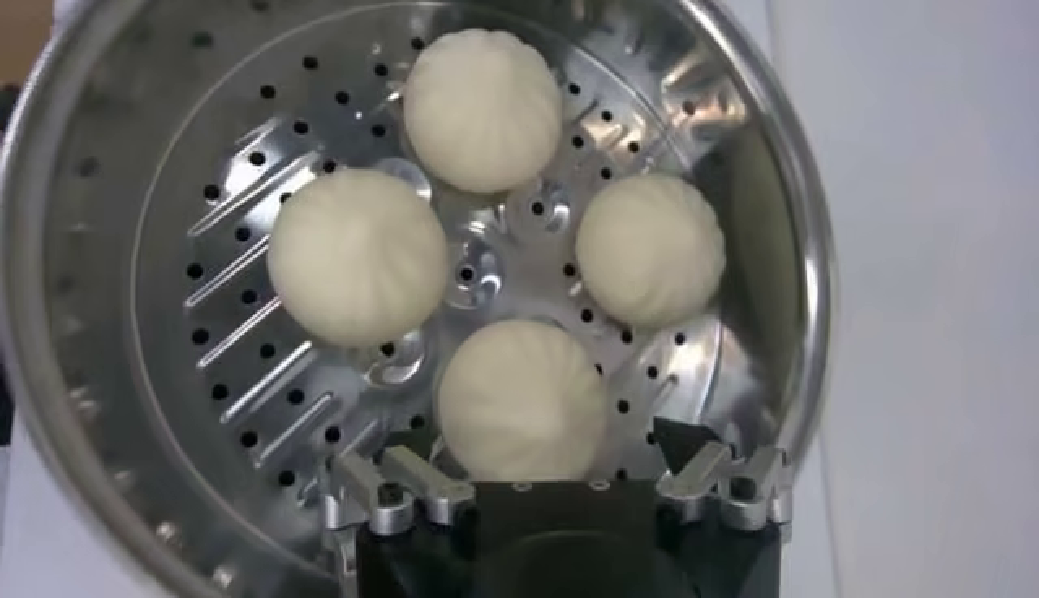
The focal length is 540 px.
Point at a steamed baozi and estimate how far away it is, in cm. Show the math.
Position in the image: (482, 108)
Edge pixels: (403, 111), (562, 111)
Apparent size = 562 − 403 = 159 px
Actual size ≈ 7.2 cm
Distance from the camera = focal length × actual size / apparent size = 540 × 7.2 / 159 = 24.5 cm
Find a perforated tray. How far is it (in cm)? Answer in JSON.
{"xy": [244, 407], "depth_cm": 22.5}
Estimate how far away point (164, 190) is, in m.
0.231
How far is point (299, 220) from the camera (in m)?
0.204
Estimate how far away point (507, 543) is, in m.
0.138
